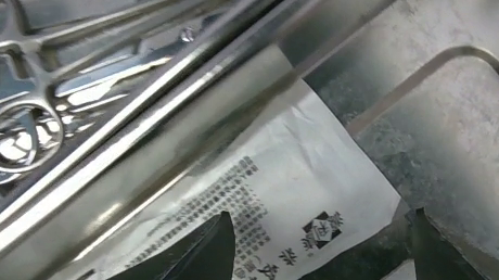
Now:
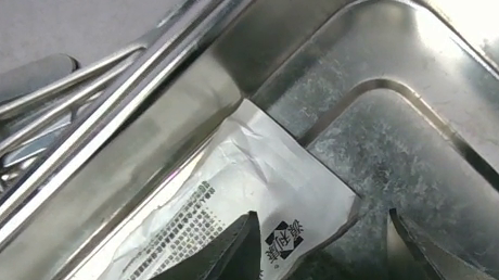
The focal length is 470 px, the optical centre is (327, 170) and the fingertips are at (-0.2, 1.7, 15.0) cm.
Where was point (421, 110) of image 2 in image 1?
out of view
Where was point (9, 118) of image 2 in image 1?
[64, 42]
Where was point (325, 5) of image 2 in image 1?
out of view
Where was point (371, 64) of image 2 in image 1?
[458, 30]
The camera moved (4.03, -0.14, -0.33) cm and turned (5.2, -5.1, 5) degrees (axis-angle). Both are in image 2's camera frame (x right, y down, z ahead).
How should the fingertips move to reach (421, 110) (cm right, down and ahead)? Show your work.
Same point in image 1: out of view, so can't triangulate
Depth ≈ 15.9 cm
Right of the camera = (x - centre x) * depth / focal length = (421 - 327) * 15.9 / 470 = 3.2 cm
Down from the camera = (y - centre y) * depth / focal length = (110 - 170) * 15.9 / 470 = -2.0 cm
Offset = (right, down, depth) - fingertips = (3.2, -2.0, 15.9) - (-0.2, 1.7, 15.0) = (3.4, -3.7, 0.9) cm
Between the fingers? no
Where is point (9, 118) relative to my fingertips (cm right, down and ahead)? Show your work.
Same point in image 1: (64, 42)
Lens distortion: small
With the camera's turn undone = (64, 42) rotated by (-5.2, 5.1, -5) degrees = (113, 111)
Parallax in x = 113 - 9 = 104 px
Pixels from centre = 113 - 327 = -214 px
Depth = (focal length * move right - pixels from centre * move ahead) / parallax = (470 * 4.03 - (-214) * (-0.33)) / 104 = (1894.1 - 70.62) / 104 = 1823.48 / 104 = 17.5 cm
Right of the camera ≈ -12.0 cm
Down from the camera ≈ -2.0 cm
Offset = (right, down, depth) - fingertips = (-12.0, -2.0, 17.5) - (-0.2, 1.7, 15.0) = (-11.8, -3.7, 2.5) cm
Between the fingers? no
